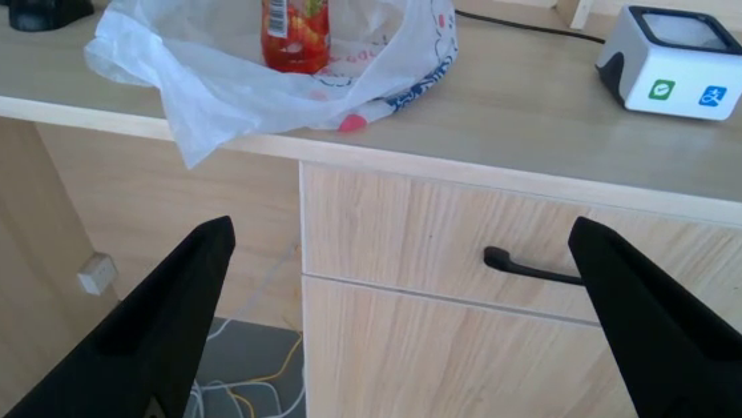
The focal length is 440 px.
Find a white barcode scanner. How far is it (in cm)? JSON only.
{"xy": [678, 60], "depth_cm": 37.7}
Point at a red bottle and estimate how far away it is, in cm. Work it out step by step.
Pixel: (297, 31)
Opposite edges: (261, 37), (326, 37)
Apparent size = 326 - 261 = 65 px
True size: about 5.7 cm
Depth = focal length * true size / apparent size = 440 * 5.7 / 65 = 38.6 cm
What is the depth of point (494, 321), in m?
0.423
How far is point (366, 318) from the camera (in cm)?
45.0
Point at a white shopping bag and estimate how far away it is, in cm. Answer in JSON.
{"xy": [214, 80], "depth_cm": 26.3}
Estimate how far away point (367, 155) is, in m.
0.316
